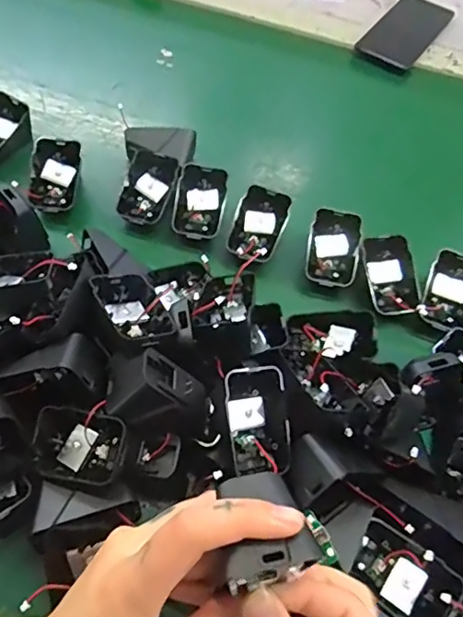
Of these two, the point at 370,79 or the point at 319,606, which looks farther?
the point at 370,79

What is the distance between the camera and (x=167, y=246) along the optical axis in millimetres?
494

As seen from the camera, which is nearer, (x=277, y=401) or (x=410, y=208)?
(x=277, y=401)

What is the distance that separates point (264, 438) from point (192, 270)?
0.512ft

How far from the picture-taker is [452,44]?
70.0cm

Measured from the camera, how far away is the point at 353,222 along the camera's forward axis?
0.484 metres

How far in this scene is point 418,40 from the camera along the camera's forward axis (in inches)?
27.30

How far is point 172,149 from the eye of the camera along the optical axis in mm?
511

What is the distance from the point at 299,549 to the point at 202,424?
17.5 centimetres

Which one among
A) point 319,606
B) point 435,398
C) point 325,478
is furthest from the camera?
point 435,398

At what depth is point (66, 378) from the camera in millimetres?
384

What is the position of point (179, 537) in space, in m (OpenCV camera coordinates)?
(-0.020, 0.089, 0.207)

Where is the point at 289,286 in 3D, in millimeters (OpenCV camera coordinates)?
(54, -21, 505)

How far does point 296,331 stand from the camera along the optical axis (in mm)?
440

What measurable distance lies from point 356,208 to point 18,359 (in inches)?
21.14

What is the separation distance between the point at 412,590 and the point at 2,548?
269mm

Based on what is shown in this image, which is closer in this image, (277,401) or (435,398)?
(277,401)

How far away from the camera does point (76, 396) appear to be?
1.262 feet

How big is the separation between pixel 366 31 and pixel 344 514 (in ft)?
2.009

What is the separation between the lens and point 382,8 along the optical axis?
736 mm

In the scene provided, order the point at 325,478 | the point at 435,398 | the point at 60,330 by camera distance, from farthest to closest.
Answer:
the point at 435,398 → the point at 60,330 → the point at 325,478

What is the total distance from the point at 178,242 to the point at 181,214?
0.025 m

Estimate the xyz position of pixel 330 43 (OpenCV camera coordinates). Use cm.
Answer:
(12.6, -33.6, 68.6)
